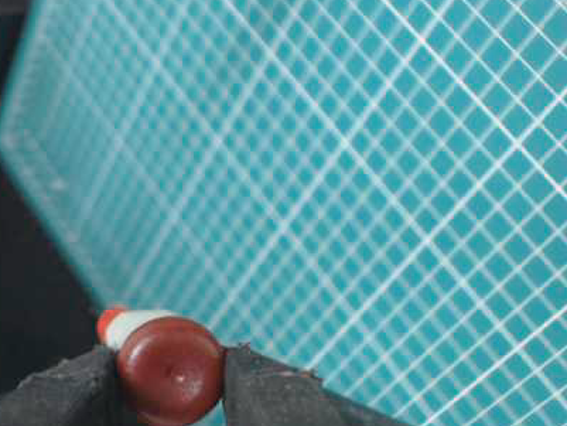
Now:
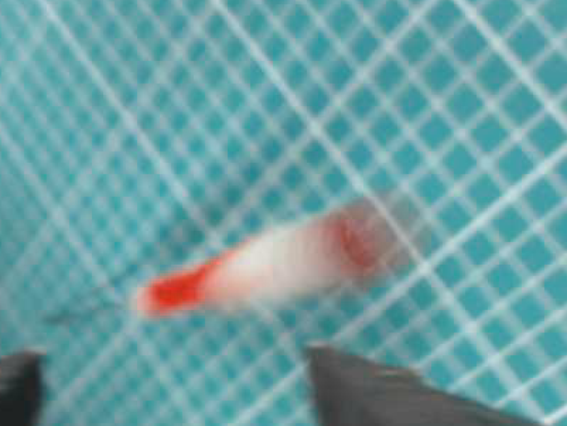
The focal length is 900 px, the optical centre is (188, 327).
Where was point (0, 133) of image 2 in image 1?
[128, 154]
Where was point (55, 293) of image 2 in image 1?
[175, 274]
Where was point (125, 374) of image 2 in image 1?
[228, 333]
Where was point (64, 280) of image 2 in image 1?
[181, 264]
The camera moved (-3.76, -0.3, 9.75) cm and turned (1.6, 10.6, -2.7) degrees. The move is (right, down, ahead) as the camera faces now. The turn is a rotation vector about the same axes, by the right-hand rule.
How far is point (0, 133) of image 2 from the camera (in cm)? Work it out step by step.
In image 1: (128, 154)
Lens distortion: small
Corrected for the turn = (128, 154) rotated by (-1.6, -10.6, 2.7) degrees = (-35, 169)
Shift in y = 169 − 133 = 36 px
Pixels from centre = 169 − 327 = -158 px
Depth = (focal length × move down − pixels from centre × move ahead) / shift = (900 × (-0.3) − (-158) × 9.75) / 36 = (-270 − (-1540.5)) / 36 = 1270.5 / 36 = 35.3 cm
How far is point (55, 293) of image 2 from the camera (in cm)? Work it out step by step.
In image 1: (175, 274)
Lens distortion: small
Corrected for the turn = (175, 274) rotated by (-1.6, -10.6, 2.7) degrees = (8, 294)
Shift in x = 8 − 55 = -47 px
Pixels from centre = 8 − 188 = -180 px
Depth = (focal length × move right − pixels from centre × move ahead) / shift = (900 × (-3.76) − (-180) × 9.75) / (-47) = (-3384 − (-1755)) / (-47) = -1629 / (-47) = 34.7 cm
